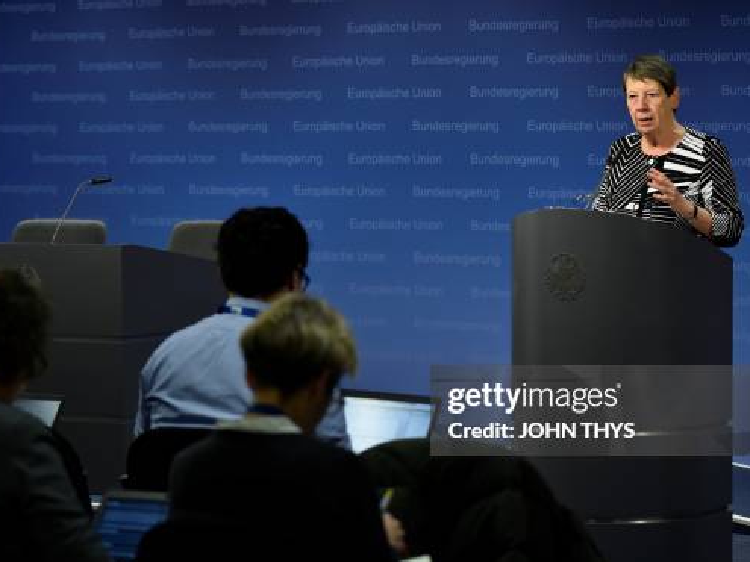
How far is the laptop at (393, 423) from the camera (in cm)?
484.8
